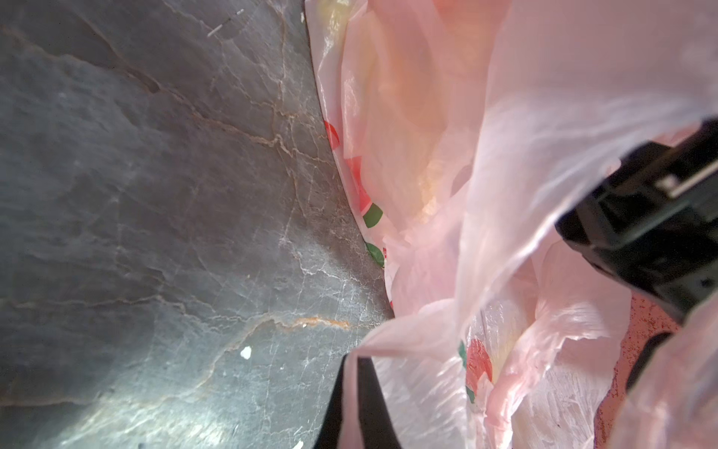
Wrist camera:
In this picture, how far from the camera is the tabletop near [163, 408] (m)? Round it. Leave out the unit.
=> 0.11
Camera-to-point [336, 237] range (m)? Round it. Leave out the unit.
=> 0.18
depth of point [356, 213]
In m, please. Round it. Leave out the unit.
=> 0.19
Tell me how far into the scene point [122, 75] sits, measured from the camera. In m, please. Round it. Leave out the unit.
=> 0.09
